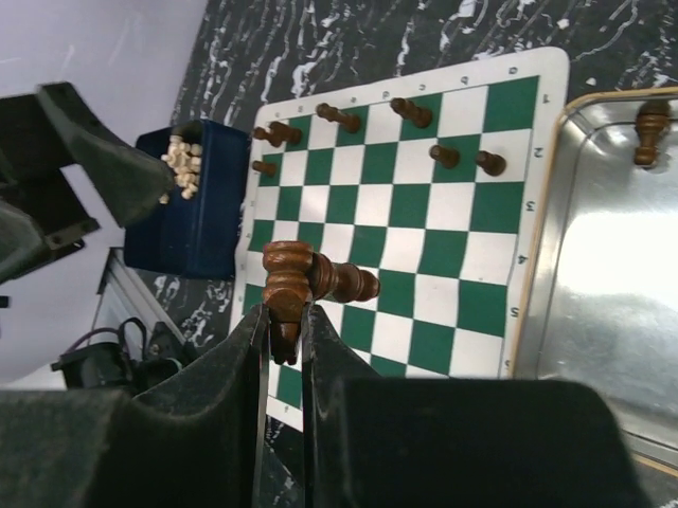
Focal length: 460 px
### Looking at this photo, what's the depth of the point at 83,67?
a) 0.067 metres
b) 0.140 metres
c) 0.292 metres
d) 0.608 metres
d)

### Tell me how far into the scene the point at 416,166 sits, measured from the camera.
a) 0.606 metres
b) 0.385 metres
b)

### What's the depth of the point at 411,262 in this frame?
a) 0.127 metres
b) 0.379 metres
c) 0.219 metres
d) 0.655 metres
b)

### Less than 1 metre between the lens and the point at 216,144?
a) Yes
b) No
a)

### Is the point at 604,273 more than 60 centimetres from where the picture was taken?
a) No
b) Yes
a)

